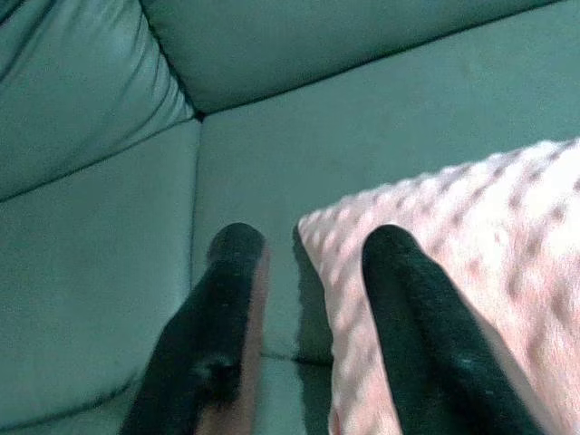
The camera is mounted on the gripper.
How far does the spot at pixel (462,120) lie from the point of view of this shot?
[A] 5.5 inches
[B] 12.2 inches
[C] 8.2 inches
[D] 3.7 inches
[B]
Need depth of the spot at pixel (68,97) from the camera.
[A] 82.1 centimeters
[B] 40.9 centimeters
[B]
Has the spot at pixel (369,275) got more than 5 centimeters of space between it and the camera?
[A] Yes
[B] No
[A]
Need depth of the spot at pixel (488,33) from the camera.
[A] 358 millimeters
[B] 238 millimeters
[A]
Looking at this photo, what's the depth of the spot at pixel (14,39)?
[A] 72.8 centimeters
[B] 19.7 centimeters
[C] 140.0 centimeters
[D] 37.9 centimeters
[D]
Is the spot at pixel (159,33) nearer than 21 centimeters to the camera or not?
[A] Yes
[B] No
[B]
